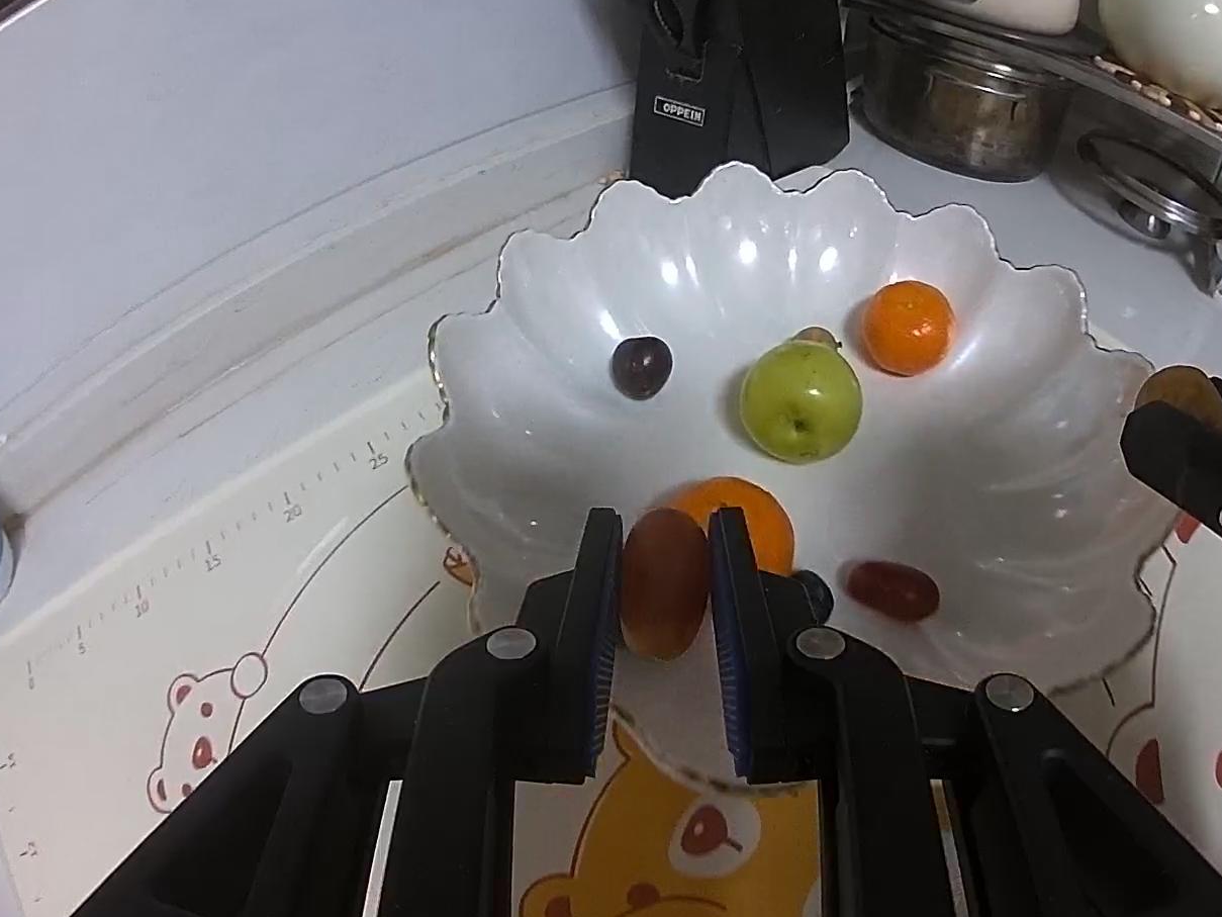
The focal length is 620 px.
Prompt: If you nudge a selection box from the reddish-brown oval fruit at (664, 592) to the red grape-like fruit at (891, 587) on this image using arrow keys, do you press left or right?
Response: right

Prompt: After spinning the image half a turn, is the green apple at (801, 398) on the left-hand side?
Response: yes

